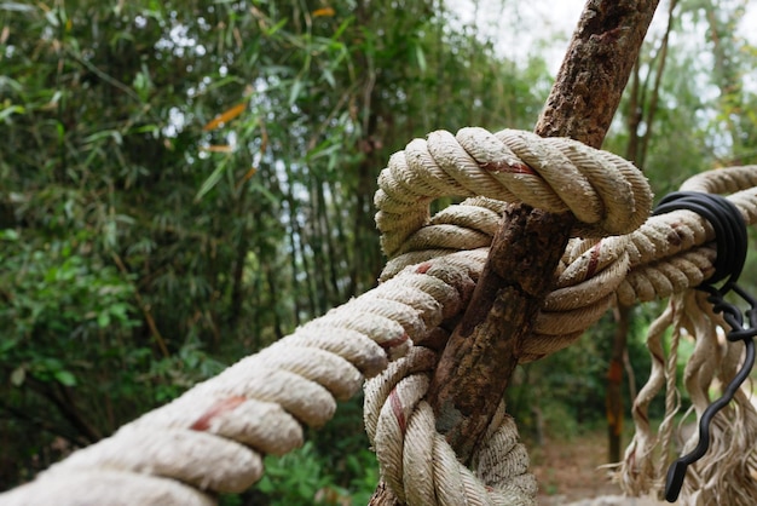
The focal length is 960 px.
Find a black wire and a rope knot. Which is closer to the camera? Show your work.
Black wire: pixel (731, 312), depth ≈ 83.2 cm
Rope knot: pixel (508, 180), depth ≈ 57.9 cm
Compare the depths: 57.9 < 83.2
Answer: rope knot
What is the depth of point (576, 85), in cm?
63.0
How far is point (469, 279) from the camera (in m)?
0.639
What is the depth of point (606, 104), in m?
0.634
